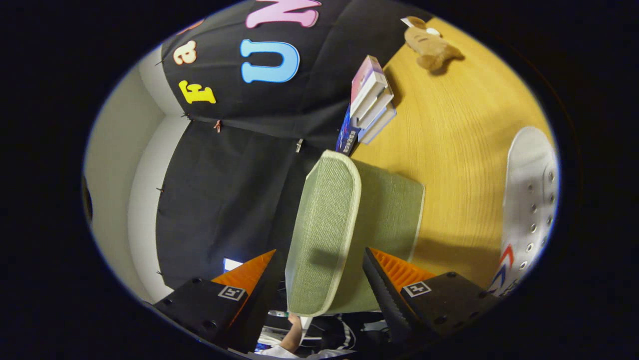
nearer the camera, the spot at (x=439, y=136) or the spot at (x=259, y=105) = The spot at (x=439, y=136)
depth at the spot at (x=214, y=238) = 90.8 centimetres
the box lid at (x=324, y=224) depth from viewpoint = 16.2 centimetres
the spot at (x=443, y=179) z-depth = 19.4 centimetres
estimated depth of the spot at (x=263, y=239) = 97.4 centimetres
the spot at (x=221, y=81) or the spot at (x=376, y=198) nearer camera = The spot at (x=376, y=198)
